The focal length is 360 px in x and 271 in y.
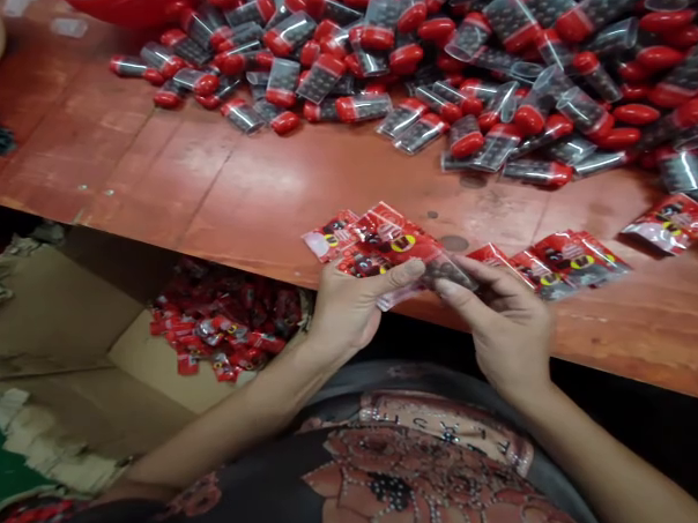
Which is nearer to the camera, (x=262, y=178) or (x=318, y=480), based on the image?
(x=318, y=480)

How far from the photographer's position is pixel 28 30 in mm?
589

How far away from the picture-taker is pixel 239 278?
75.6 centimetres

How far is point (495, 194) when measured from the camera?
15.93 inches

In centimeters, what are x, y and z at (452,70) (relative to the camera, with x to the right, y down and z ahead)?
(12.6, -30.7, 42.8)

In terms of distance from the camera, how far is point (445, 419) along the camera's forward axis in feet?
0.983

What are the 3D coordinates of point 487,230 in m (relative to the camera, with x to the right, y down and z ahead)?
(0.153, -0.046, 0.398)

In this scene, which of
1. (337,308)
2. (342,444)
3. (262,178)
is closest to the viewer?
(342,444)

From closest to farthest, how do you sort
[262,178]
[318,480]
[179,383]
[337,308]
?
[318,480]
[337,308]
[262,178]
[179,383]

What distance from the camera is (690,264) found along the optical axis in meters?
0.356

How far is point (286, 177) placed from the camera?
0.458 m

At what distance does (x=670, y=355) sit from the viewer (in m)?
0.345

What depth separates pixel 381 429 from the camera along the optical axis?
10.40 inches

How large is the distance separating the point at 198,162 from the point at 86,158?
0.184 metres

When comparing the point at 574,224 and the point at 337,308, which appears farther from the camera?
the point at 574,224

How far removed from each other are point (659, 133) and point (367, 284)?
36.3 centimetres

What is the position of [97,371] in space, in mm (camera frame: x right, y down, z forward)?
(-545, 315, 799)

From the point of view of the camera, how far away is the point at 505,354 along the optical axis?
0.261 m

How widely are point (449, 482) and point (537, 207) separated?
0.339 metres

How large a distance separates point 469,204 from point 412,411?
0.282 m

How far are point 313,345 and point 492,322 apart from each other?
0.134m

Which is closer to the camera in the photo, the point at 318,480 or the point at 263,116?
the point at 318,480

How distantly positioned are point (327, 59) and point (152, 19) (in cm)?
29.3
